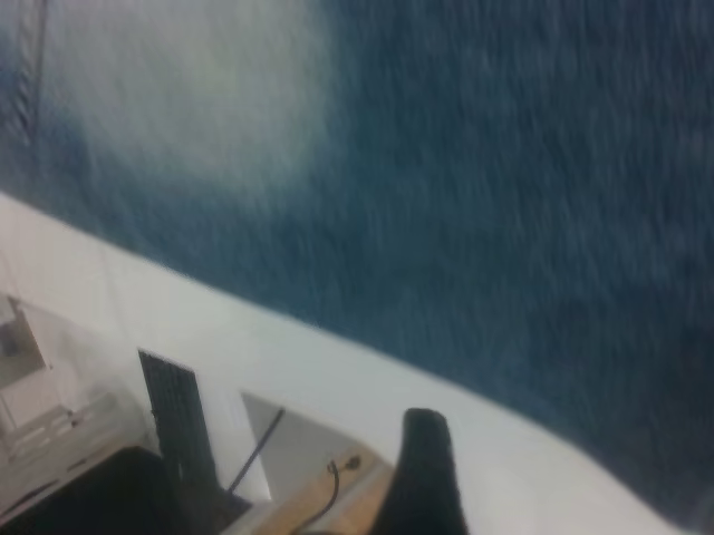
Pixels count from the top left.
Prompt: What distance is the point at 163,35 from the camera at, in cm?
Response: Close to 20.8 centimetres.

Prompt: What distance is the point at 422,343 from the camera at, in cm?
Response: Close to 18.6 centimetres.

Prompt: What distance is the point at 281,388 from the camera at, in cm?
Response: Close to 24.3 centimetres.

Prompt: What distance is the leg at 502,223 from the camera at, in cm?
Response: Close to 15.5 centimetres.

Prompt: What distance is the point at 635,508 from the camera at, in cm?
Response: Close to 16.0 centimetres.

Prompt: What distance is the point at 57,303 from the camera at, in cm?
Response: Close to 35.5 centimetres.

